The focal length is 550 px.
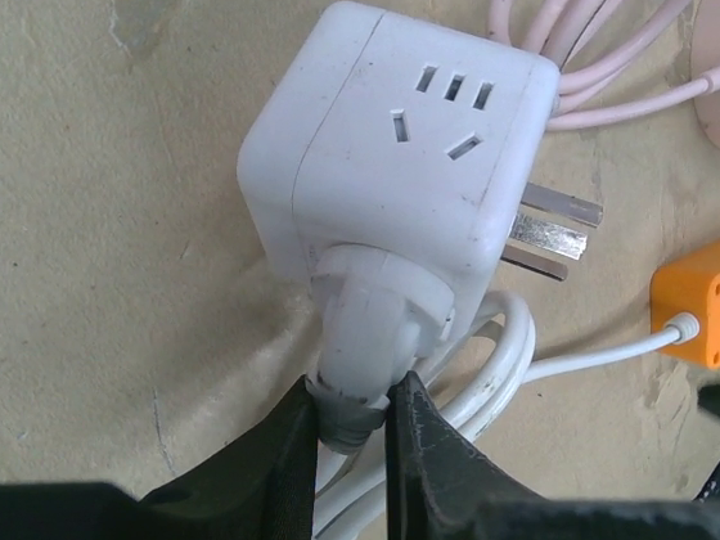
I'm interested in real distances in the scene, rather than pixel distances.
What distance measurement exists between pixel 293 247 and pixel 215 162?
0.050 m

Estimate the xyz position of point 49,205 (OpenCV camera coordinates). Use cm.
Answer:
(-7.7, -1.6, 14.2)

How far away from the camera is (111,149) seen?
14.7 centimetres

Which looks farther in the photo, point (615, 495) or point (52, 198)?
point (615, 495)

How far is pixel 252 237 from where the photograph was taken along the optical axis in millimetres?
169

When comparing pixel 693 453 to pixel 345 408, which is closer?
pixel 345 408

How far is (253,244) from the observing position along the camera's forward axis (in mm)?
169

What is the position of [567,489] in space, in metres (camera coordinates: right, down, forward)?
(0.104, 0.110, 0.266)

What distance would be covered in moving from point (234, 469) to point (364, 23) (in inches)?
3.77

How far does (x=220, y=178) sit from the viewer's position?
0.530ft

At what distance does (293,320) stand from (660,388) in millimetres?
226

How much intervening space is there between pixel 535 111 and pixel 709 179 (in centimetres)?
23.1

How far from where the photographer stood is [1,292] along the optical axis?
0.457 feet

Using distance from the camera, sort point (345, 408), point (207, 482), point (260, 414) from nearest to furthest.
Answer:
point (207, 482) → point (345, 408) → point (260, 414)

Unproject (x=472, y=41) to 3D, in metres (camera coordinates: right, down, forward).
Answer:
(0.025, -0.050, 0.121)

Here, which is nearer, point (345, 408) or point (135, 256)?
point (345, 408)

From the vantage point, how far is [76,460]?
0.501 ft

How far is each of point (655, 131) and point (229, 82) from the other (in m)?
0.204

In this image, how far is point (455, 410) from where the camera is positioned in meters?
0.170

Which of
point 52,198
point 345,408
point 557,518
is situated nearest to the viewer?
point 557,518

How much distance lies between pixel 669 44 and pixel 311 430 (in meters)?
0.252

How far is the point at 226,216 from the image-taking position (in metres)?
0.164

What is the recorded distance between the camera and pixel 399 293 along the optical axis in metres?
0.111
